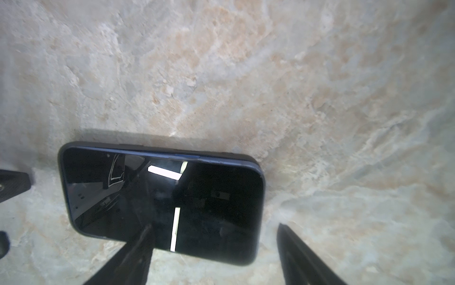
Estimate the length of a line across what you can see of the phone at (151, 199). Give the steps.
True size ≈ 15.1 cm
Edge pixels: (63, 190), (261, 212)
Size in the image = sqrt((261 - 63)^2 + (212 - 190)^2) = 199 px
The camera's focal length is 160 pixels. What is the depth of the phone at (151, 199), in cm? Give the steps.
Distance from the camera = focal length * true size / size in the image = 160 * 15.1 / 199 = 12.1 cm
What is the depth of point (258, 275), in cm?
13.2
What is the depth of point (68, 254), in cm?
15.4
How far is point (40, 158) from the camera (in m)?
0.13
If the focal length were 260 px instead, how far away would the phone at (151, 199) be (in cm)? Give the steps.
Distance from the camera = focal length * true size / size in the image = 260 * 15.1 / 199 = 19.7 cm
